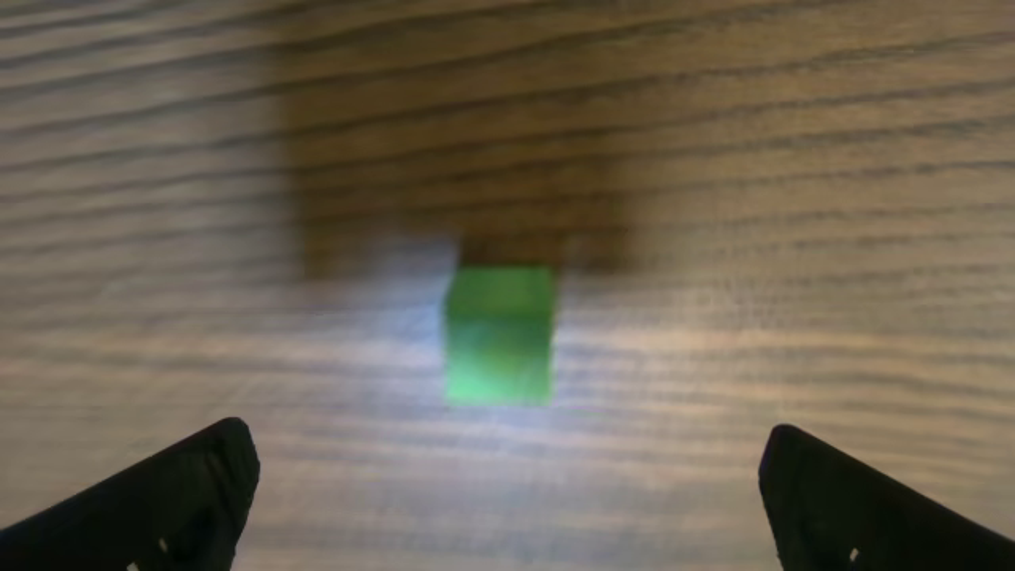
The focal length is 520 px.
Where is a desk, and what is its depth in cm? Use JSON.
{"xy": [825, 145], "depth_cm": 13.3}
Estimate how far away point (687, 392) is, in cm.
15.8
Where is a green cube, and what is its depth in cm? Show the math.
Position in the image: (500, 335)
Edge pixels: (446, 334), (550, 336)
Size in the image = sqrt((550 - 446)**2 + (336 - 334)**2) = 104 px
True size ~ 2.5 cm
Depth = focal length * true size / size in the image = 520 * 2.5 / 104 = 12.5 cm
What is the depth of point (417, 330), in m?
0.153
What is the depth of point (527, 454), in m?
0.166
